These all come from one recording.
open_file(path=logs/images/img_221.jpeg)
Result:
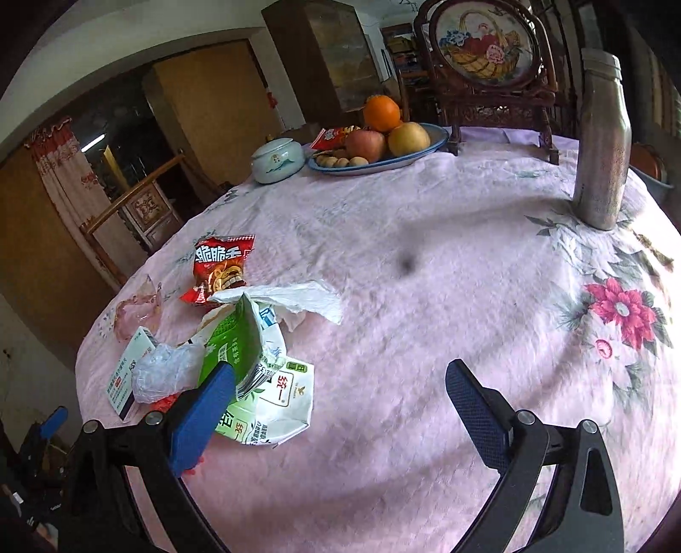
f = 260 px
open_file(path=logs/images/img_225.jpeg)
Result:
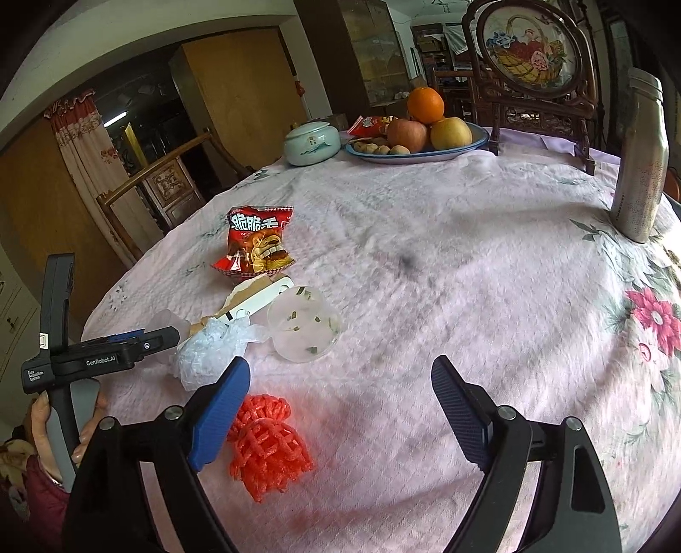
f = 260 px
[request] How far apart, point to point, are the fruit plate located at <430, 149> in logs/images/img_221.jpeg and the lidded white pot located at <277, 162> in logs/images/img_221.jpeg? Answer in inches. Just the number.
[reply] 13.1
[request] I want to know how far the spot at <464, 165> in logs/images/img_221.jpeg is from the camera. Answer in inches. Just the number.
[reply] 14.5
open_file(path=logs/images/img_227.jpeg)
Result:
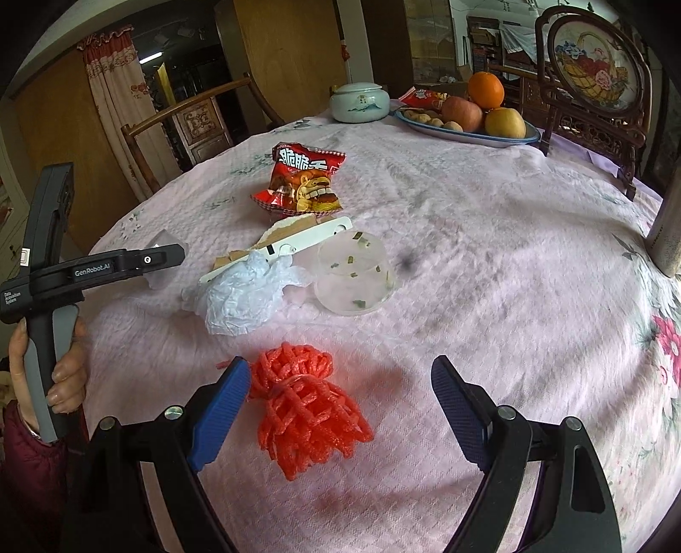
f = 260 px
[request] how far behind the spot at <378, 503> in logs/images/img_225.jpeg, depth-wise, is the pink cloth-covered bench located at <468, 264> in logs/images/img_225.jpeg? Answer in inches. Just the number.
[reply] 4.0
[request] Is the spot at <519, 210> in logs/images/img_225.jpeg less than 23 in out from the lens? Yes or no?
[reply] yes
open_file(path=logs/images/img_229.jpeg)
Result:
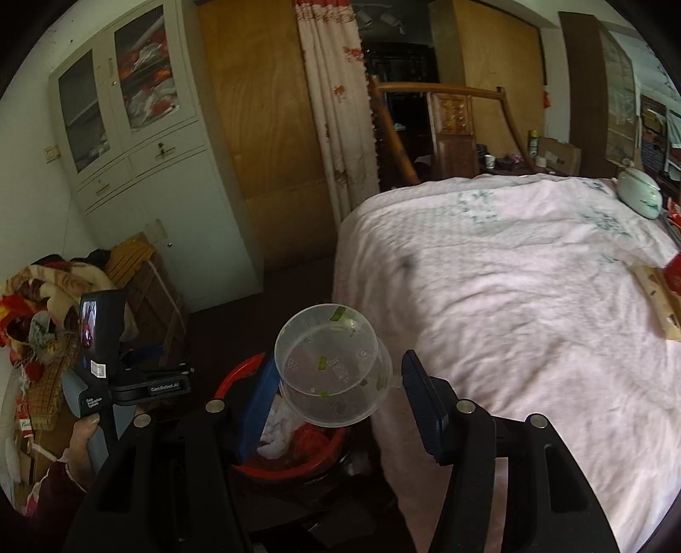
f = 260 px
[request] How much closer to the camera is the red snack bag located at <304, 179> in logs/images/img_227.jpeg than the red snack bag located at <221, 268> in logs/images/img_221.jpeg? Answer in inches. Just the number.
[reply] 1.7
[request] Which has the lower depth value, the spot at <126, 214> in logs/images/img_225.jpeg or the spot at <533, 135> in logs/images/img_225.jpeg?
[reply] spot at <533, 135> in logs/images/img_225.jpeg
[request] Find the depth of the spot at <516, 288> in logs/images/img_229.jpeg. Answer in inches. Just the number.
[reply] 6.6
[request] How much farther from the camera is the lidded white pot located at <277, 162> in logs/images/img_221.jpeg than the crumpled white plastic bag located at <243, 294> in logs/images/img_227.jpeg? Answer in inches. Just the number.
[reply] 16.2
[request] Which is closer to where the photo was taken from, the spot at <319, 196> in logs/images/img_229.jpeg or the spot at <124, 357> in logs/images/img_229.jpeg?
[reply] spot at <124, 357> in logs/images/img_229.jpeg
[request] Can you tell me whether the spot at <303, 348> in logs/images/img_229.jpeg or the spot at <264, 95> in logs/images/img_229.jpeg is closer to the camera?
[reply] spot at <303, 348> in logs/images/img_229.jpeg
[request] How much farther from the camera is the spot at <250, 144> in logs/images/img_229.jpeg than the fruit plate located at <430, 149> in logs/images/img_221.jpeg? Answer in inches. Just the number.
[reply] 34.5
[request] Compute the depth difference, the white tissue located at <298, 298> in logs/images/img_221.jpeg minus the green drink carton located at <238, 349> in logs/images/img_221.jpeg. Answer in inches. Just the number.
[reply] 2.2
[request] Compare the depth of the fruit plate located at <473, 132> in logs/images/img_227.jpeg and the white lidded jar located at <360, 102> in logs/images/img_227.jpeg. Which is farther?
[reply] white lidded jar
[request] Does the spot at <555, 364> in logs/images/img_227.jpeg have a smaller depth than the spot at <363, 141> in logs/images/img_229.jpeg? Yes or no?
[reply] yes
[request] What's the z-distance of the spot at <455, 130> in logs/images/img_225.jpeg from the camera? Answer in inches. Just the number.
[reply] 14.5
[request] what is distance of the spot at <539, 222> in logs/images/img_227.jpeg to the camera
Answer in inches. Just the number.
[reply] 7.8
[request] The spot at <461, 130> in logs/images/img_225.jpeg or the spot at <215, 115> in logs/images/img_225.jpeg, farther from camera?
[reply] spot at <215, 115> in logs/images/img_225.jpeg
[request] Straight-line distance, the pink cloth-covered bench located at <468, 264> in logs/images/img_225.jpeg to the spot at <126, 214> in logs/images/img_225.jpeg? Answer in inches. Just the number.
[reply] 73.0
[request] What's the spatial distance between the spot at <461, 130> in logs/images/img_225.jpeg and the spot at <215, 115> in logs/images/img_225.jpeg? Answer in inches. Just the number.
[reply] 77.1
